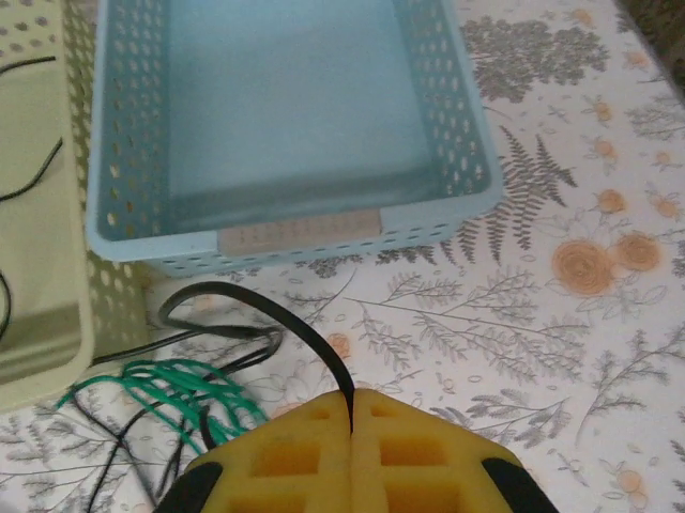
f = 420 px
the surface at (x=55, y=328) or the surface at (x=48, y=52) nearer camera = The surface at (x=55, y=328).
distance from the surface at (x=532, y=448) to the surface at (x=294, y=58) = 0.327 m.
farther item, the surface at (x=294, y=58) vs the surface at (x=532, y=448) = The surface at (x=294, y=58).
